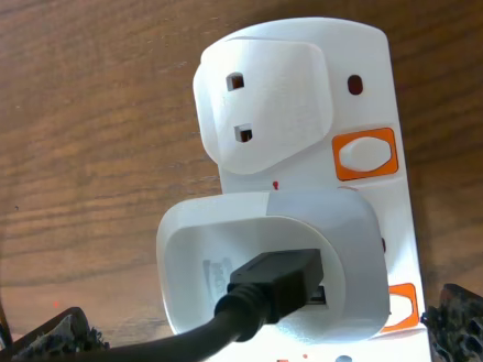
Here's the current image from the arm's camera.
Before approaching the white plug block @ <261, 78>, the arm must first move 0.4 cm to the right and 5.7 cm up.
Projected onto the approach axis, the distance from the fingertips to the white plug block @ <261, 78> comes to 5.8 cm.
